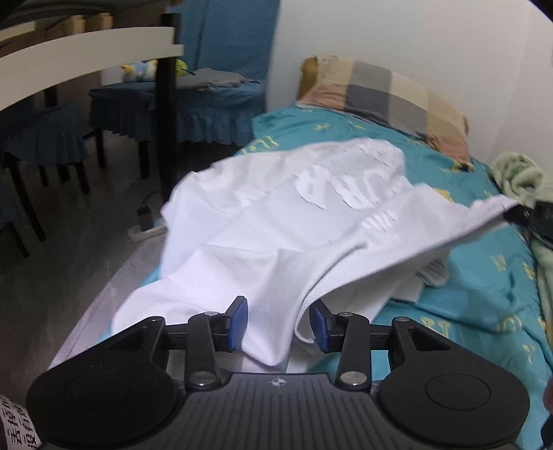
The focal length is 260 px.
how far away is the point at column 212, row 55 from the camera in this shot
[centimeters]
Roughly 102.9 centimeters from the viewpoint.
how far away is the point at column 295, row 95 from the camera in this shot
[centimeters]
Roughly 117.9 centimeters from the viewpoint.
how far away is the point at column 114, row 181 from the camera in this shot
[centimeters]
Roughly 108.0 centimeters from the viewpoint.
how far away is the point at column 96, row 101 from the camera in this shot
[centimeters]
Roughly 88.2 centimeters from the viewpoint.
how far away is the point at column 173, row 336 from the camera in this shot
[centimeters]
Roughly 8.7 centimeters from the viewpoint.
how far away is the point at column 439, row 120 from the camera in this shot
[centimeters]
Roughly 82.5 centimeters from the viewpoint.
